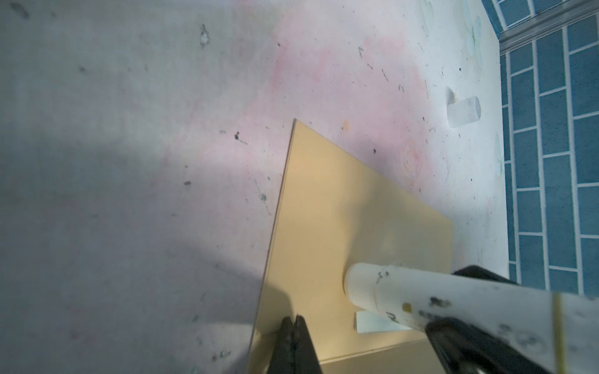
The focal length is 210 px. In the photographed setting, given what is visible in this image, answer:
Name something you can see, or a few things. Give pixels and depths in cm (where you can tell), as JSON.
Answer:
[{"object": "small pale slip", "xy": [379, 323]}, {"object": "clear little cap", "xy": [464, 109]}, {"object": "long mustard-yellow kraft paper envelope", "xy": [340, 211], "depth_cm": 12.3}, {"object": "white plastic tube", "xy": [421, 298], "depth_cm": 8.9}]

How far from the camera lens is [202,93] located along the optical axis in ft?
0.262

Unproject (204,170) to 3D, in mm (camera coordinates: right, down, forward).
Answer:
(-33, -12, 79)

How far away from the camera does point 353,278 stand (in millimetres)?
119

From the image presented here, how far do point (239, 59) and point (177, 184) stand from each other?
0.057 m

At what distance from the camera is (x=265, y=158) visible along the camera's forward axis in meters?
0.095

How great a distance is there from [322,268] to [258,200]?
0.051 metres

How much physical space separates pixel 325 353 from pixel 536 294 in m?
0.090

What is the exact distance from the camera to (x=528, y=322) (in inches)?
2.52

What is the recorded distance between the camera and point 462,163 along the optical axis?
10.55 inches

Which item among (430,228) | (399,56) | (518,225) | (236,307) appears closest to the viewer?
(236,307)

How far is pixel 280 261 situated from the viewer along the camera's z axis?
98mm

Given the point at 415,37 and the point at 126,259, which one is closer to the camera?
the point at 126,259

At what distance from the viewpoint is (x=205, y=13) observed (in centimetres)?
8.2

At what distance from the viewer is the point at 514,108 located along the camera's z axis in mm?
483

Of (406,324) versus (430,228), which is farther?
(430,228)

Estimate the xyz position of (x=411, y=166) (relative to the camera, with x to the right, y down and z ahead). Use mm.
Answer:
(104, -31, 182)
